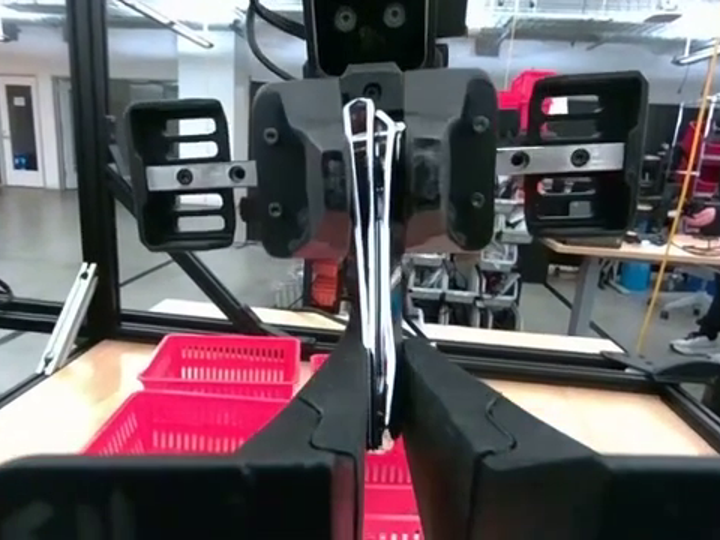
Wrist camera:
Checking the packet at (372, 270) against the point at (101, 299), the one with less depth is the packet at (372, 270).
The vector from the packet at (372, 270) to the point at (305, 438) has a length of 55 millimetres.
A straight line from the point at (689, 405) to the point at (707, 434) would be 48 millimetres long.
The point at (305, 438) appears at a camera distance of 60 millimetres.
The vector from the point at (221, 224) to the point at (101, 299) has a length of 538 millimetres.
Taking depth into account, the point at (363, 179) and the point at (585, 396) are 577 millimetres apart.
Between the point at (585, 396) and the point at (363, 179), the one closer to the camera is the point at (363, 179).
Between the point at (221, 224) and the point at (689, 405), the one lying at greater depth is the point at (689, 405).
